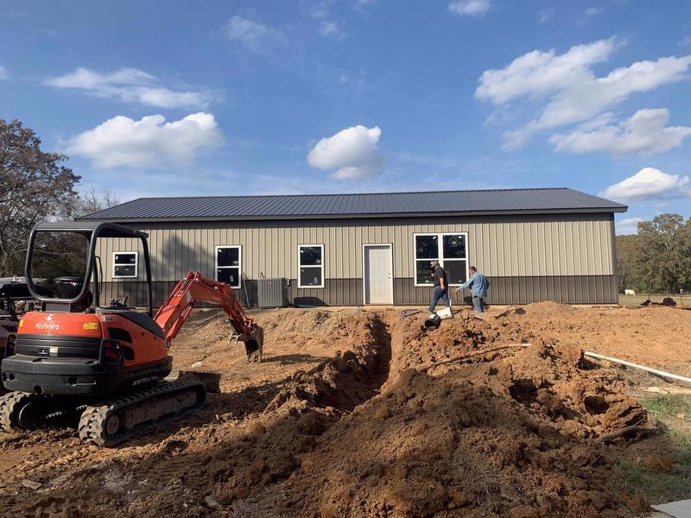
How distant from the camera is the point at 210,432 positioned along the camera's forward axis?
5348 millimetres

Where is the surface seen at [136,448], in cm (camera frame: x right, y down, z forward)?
(-229, 208, 507)

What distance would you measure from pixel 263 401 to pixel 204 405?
846 mm

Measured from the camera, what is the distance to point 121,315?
546cm

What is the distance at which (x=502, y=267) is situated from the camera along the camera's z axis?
1669 cm

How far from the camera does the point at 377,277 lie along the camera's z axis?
17.0m

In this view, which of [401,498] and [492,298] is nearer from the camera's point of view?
[401,498]

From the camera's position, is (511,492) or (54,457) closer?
(511,492)

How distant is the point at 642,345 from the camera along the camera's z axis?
937 centimetres

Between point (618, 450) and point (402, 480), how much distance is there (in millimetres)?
2429

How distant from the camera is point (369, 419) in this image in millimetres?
4711

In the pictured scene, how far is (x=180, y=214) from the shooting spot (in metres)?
17.7

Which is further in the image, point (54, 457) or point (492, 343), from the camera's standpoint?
point (492, 343)

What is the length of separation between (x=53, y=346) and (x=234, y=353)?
6607 millimetres

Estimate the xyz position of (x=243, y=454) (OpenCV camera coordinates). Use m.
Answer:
(-0.95, 1.82, 4.31)

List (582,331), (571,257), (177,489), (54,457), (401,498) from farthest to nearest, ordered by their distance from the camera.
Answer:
(571,257)
(582,331)
(54,457)
(177,489)
(401,498)

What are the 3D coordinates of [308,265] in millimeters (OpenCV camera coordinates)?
(-1362, 240, 17141)

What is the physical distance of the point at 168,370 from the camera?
20.7 ft

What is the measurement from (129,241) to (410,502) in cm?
1759

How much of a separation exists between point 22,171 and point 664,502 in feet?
101

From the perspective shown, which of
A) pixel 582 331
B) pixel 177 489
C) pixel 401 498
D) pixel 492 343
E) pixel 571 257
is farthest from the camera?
pixel 571 257

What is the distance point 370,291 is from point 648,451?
1275 centimetres

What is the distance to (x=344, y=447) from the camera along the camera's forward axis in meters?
4.22
